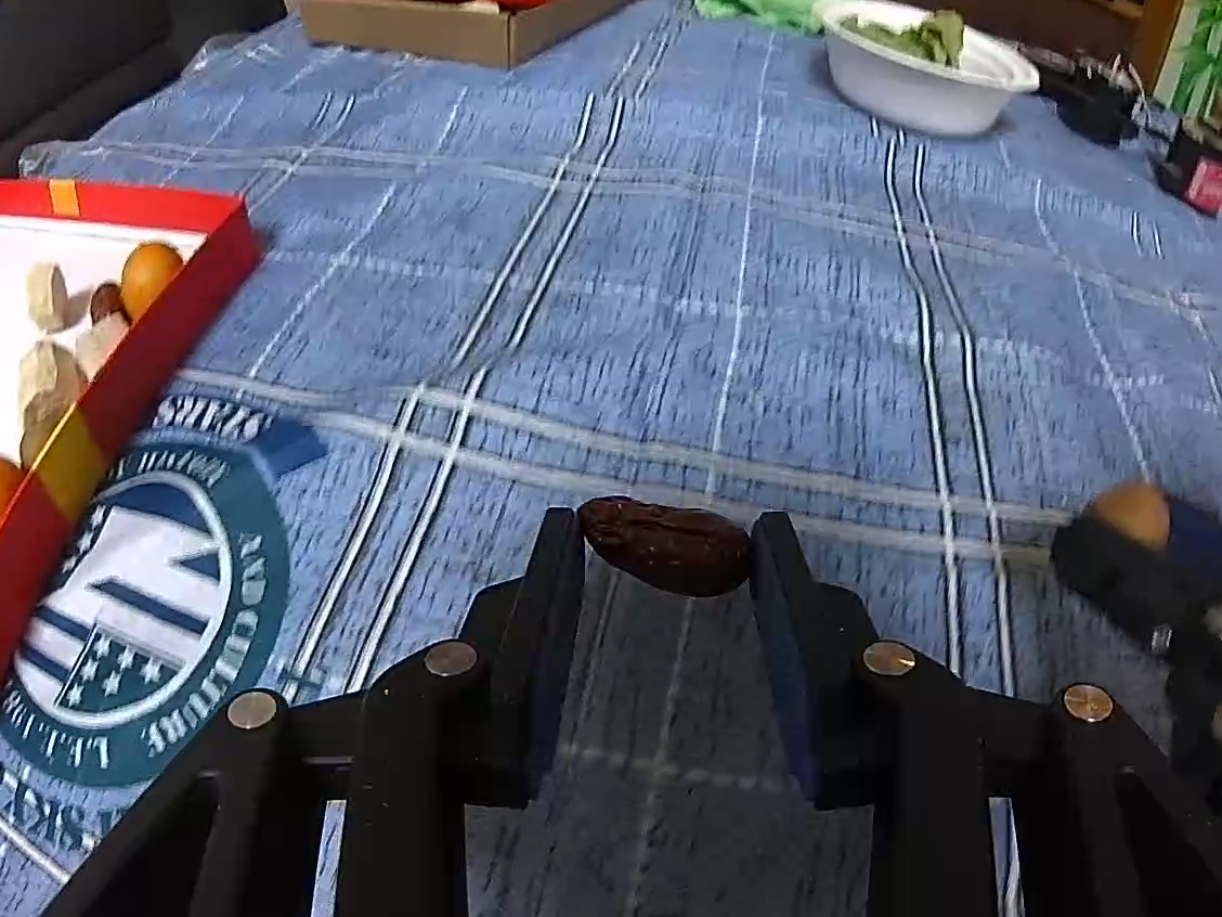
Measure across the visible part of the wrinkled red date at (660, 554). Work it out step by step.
Physical size ≈ 1.5 cm
Endpoints: (655, 587), (669, 507)
Apparent size = sqrt((669 - 655)^2 + (587 - 507)^2) = 81 px
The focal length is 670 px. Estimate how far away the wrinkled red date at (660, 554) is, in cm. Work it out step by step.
Distance from the camera = focal length * physical size / apparent size = 670 * 1.5 / 81 = 12.4 cm
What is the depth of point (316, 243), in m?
0.25
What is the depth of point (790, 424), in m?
0.20
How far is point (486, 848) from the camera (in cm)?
10.8
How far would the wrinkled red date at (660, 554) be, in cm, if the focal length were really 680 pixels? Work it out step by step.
Distance from the camera = focal length * physical size / apparent size = 680 * 1.5 / 81 = 12.6 cm
